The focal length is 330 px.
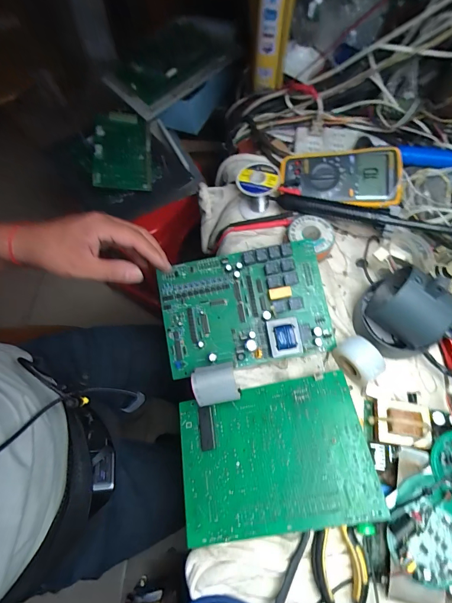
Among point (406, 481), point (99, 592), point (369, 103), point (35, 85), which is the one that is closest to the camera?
point (406, 481)

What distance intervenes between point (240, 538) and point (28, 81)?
1.586m

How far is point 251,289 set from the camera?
0.471 metres

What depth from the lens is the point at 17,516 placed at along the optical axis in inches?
13.00

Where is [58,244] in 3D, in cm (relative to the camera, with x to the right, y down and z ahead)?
(-16.7, -5.6, 33.3)

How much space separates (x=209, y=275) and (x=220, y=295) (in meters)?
0.034

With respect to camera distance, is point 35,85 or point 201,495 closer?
point 201,495

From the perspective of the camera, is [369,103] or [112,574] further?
[112,574]

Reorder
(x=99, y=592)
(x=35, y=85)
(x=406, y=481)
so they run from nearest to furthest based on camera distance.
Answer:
(x=406, y=481) < (x=99, y=592) < (x=35, y=85)

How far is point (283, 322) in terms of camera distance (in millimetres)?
427

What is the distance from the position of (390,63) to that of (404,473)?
24.84 inches

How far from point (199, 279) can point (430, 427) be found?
13.38 inches

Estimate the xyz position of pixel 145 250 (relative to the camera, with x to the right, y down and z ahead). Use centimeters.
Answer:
(-8.9, -5.7, 37.0)

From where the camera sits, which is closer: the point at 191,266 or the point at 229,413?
the point at 229,413

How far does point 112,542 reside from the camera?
492mm

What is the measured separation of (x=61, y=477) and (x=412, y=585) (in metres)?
0.400

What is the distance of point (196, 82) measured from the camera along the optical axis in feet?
2.424

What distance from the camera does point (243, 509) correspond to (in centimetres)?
37.5

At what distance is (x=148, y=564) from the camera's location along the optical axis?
3.072 feet

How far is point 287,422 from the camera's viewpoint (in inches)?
16.13

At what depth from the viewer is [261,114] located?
2.021ft

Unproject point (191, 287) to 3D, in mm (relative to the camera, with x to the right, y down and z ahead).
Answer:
(-49, -20, 475)

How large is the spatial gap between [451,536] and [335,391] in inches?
6.80
